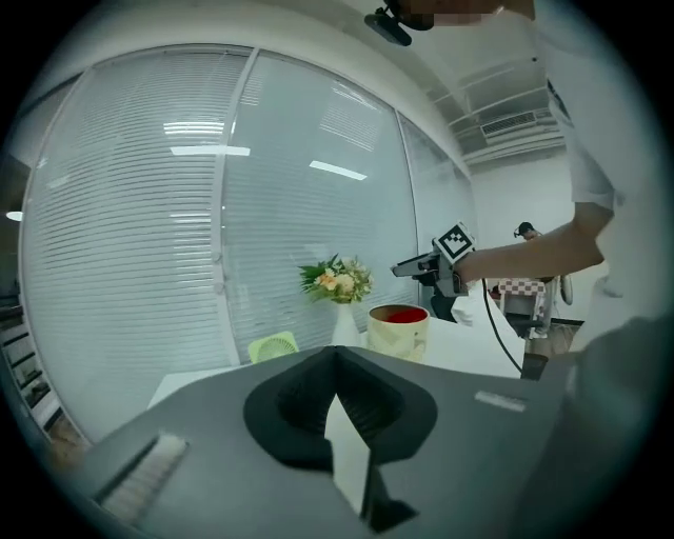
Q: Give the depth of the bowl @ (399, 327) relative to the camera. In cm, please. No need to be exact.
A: 35
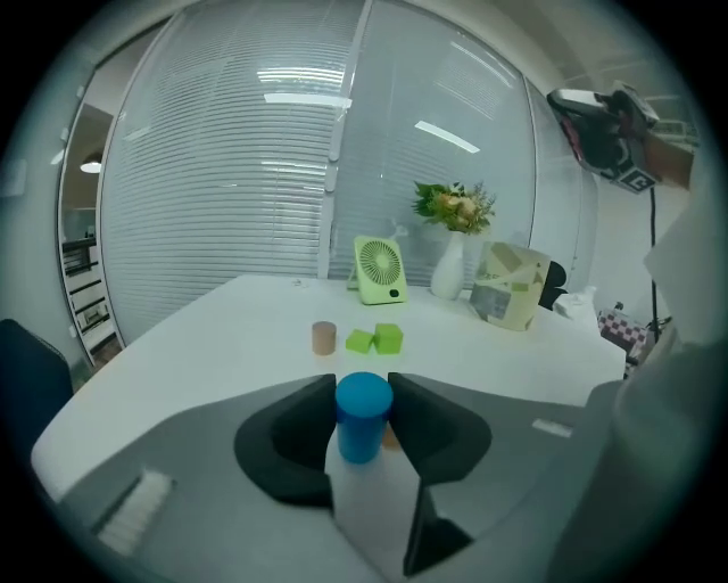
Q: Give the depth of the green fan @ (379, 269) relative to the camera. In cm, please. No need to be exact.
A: 39
